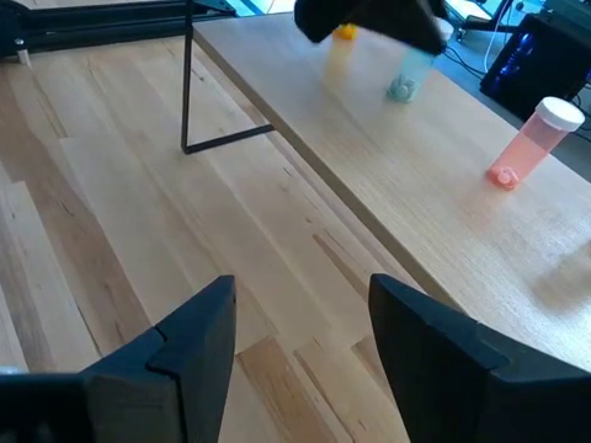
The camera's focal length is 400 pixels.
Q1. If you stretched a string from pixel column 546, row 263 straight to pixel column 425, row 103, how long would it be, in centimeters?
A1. approx. 16.0 centimeters

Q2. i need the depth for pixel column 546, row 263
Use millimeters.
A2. approx. 251 millimeters

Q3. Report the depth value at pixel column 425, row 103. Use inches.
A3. approx. 13.4 inches

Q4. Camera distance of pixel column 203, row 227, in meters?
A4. approx. 0.387 meters

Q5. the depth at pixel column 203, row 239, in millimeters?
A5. approx. 379 millimeters

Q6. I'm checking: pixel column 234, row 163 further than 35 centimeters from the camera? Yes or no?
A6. yes

